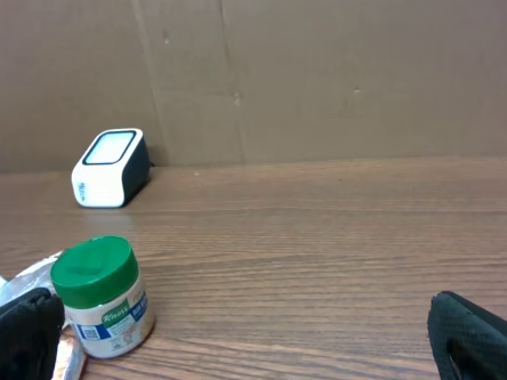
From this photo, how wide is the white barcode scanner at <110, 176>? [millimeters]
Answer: It's about 120 millimeters across.
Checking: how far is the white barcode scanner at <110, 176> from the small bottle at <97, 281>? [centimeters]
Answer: Around 29.1 centimeters.
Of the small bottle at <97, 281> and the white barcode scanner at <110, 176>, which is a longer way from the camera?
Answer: Looks like the white barcode scanner.
